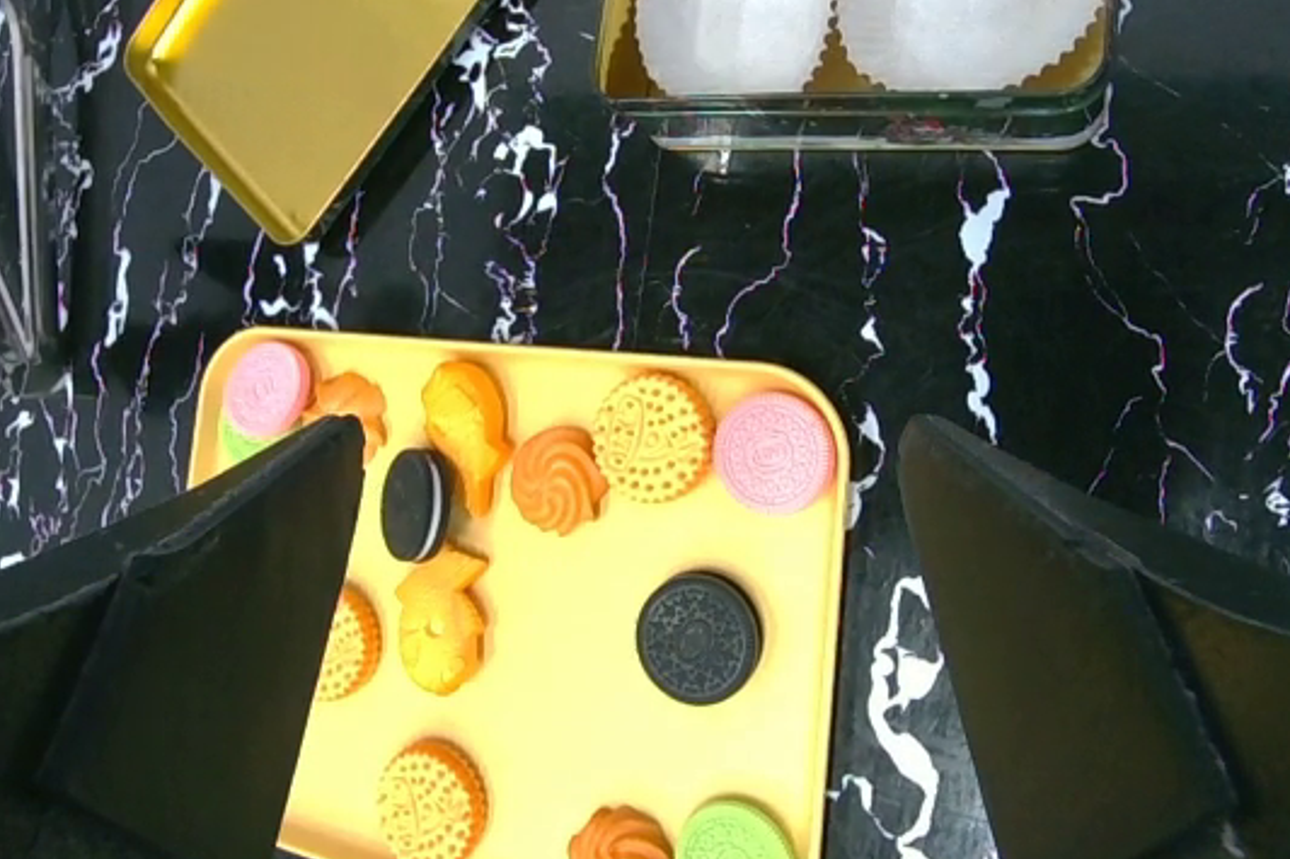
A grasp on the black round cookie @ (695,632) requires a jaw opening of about 4.5 centimeters.
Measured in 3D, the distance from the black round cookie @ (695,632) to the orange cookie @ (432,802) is 13.4 centimeters.
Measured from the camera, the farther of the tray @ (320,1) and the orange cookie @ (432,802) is the tray.
